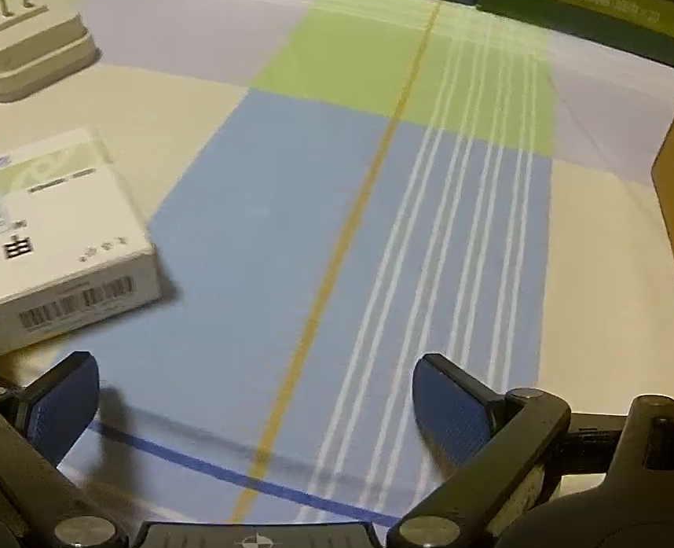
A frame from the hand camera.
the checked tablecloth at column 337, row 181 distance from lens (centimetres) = 23
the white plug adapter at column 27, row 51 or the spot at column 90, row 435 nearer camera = spot at column 90, row 435
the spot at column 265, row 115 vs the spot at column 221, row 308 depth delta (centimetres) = 7
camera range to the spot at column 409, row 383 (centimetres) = 18
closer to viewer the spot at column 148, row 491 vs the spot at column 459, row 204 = spot at column 148, row 491
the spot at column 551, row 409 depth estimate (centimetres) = 9
